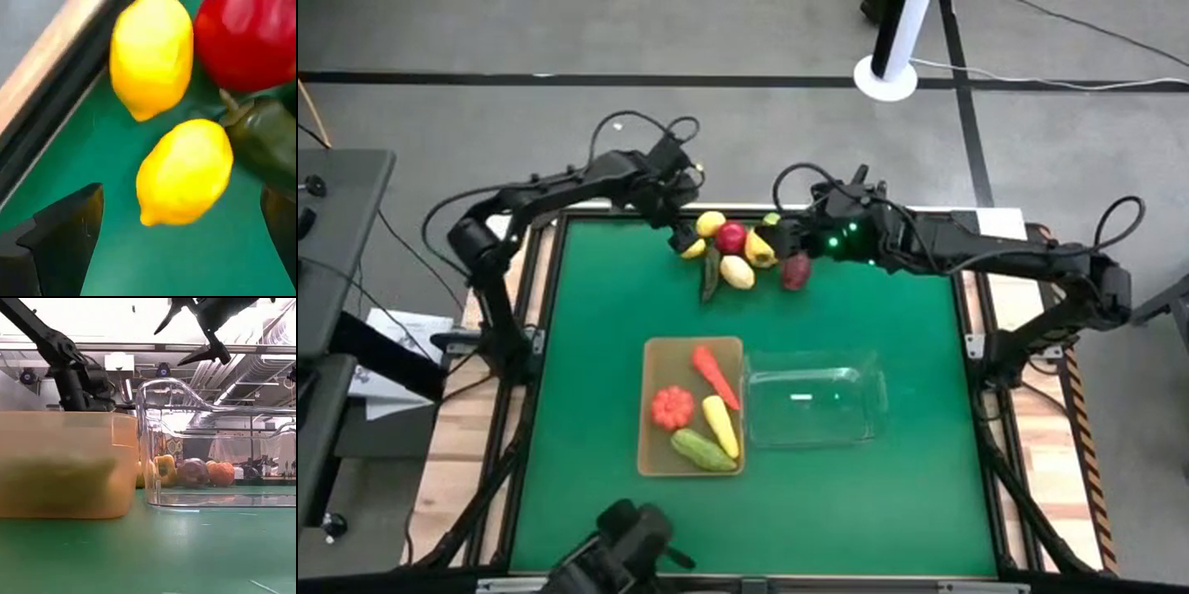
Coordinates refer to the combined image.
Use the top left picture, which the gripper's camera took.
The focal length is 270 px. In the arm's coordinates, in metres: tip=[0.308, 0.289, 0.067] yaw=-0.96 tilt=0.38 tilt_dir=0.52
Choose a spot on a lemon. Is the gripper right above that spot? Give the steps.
Lemon: at (183, 171)
Spot straight below the gripper: (178, 188)
Gap right in the picture ≈ 0.002 m
Gap up in the picture ≈ 0.008 m
Picture right, in the arm's axes = (cos(yaw), sin(yaw)) = (cos(-0.96), sin(-0.96)) = (0.574, -0.819)
Picture up, in the arm's axes = (-sin(yaw), cos(yaw)) = (0.819, 0.574)
Move = gap right × picture right + gap up × picture up = 0.002 × (0.574, -0.819) + 0.008 × (0.819, 0.574) = (0.008, 0.003) m
Target = tip + move = (0.308, 0.289) + (0.008, 0.003) = (0.316, 0.292) m
Distance to move = √(0.008² + 0.003²) = 0.009 m
Lined up (within 0.02 m)? 0.009 < 0.02, so yes
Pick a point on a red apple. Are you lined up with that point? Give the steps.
Red apple: at (257, 37)
Spot straight below the gripper: (178, 188)
Gap right in the picture ≈ 0.038 m
Gap up in the picture ≈ 0.075 m
Picture right, in the arm's axes = (cos(yaw), sin(yaw)) = (cos(-0.96), sin(-0.96)) = (0.574, -0.819)
Picture up, in the arm's axes = (-sin(yaw), cos(yaw)) = (0.819, 0.574)
Move = gap right × picture right + gap up × picture up = 0.038 × (0.574, -0.819) + 0.075 × (0.819, 0.574) = (0.083, 0.012) m
Target = tip + move = (0.308, 0.289) + (0.083, 0.012) = (0.391, 0.301) m
Distance to move = √(0.083² + 0.012²) = 0.084 m
Lined up (within 0.02 m)? 0.084 ≥ 0.02, so no
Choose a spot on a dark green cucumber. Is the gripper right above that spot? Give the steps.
Dark green cucumber: at (291, 152)
Spot straight below the gripper: (178, 188)
Gap right in the picture ≈ 0.068 m
Gap up in the picture ≈ 0.018 m
Picture right, in the arm's axes = (cos(yaw), sin(yaw)) = (cos(-0.96), sin(-0.96)) = (0.574, -0.819)
Picture up, in the arm's axes = (-sin(yaw), cos(yaw)) = (0.819, 0.574)
Move = gap right × picture right + gap up × picture up = 0.068 × (0.574, -0.819) + 0.018 × (0.819, 0.574) = (0.054, -0.045) m
Target = tip + move = (0.308, 0.289) + (0.054, -0.045) = (0.362, 0.244) m
Distance to move = √(0.054² + (-0.045)²) = 0.070 m
Lined up (within 0.02 m)? 0.070 ≥ 0.02, so no
